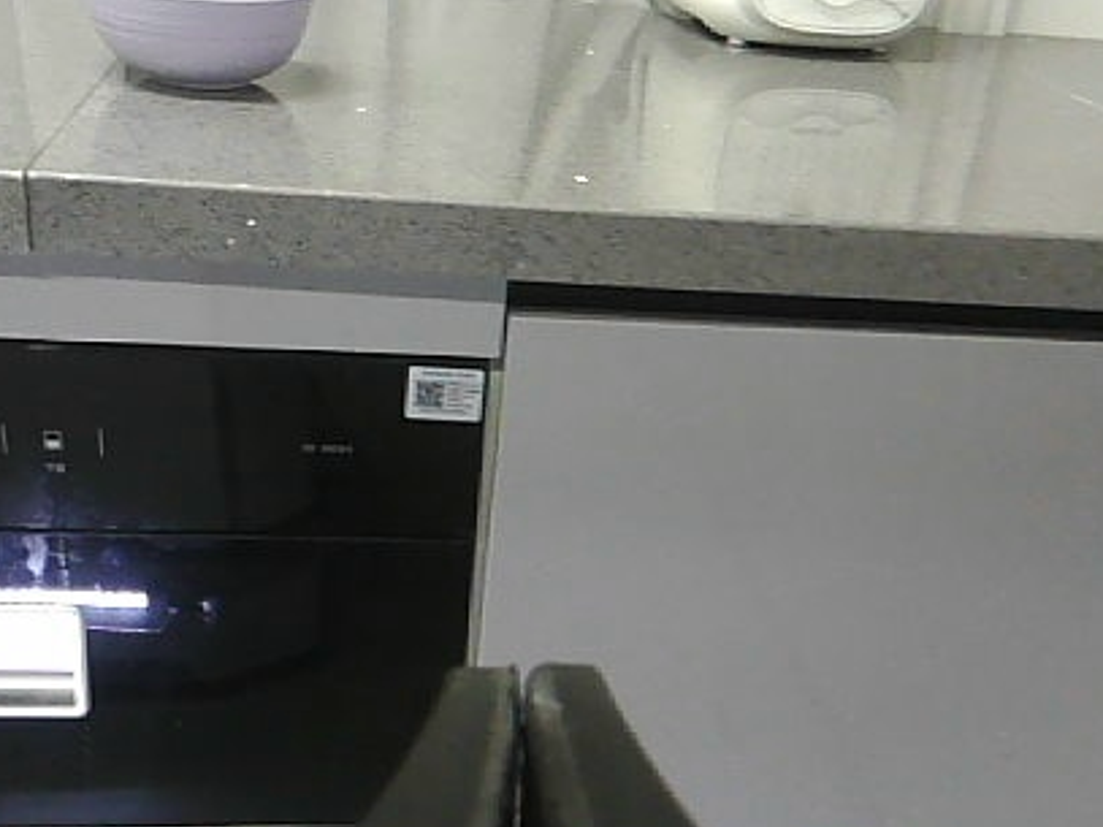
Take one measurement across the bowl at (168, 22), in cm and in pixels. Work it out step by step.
Real span: about 11.6 cm
Edge pixels: (94, 20), (305, 28)
Apparent span = sqrt((305 - 94)^2 + (28 - 20)^2) = 211 px
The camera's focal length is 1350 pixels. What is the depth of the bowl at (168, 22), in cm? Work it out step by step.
Depth = focal length * real span / apparent span = 1350 * 11.6 / 211 = 74.2 cm
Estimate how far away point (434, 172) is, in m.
0.691
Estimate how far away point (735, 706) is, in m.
0.823
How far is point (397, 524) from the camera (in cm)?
74.5
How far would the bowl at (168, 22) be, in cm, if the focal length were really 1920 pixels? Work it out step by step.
Depth = focal length * real span / apparent span = 1920 * 11.6 / 211 = 105.6 cm
